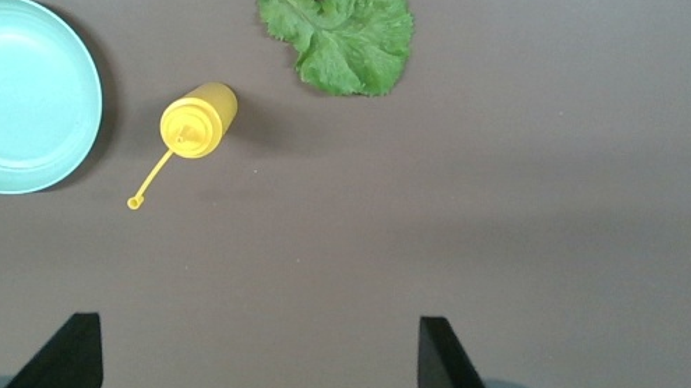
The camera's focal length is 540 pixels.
Prompt: Viewing the camera frame correctly, on which side of the gripper is the green lettuce leaf, left or right?
Response: right

Prompt: Moving the center of a region of interest from the green lettuce leaf over to the yellow squeeze bottle at [196, 122], is the horizontal move to the left or right?
Response: left

Prompt: With y growing downward, would a filter keeping objects whose y is greater than the y of the green lettuce leaf keep the yellow squeeze bottle at [196, 122]?
Response: yes

